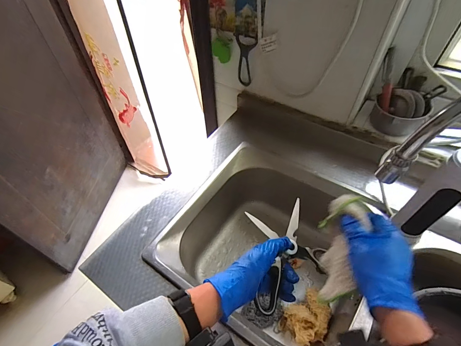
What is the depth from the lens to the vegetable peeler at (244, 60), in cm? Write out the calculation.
Opposite edges: (243, 35), (247, 87)
Physical span across the line of sight ~ 13.2 cm
Apparent span = sqrt((247 - 243)**2 + (87 - 35)**2) = 52 px
Focal length ~ 270 px
Distance from the camera = focal length * physical span / apparent span = 270 * 13.2 / 52 = 68.5 cm
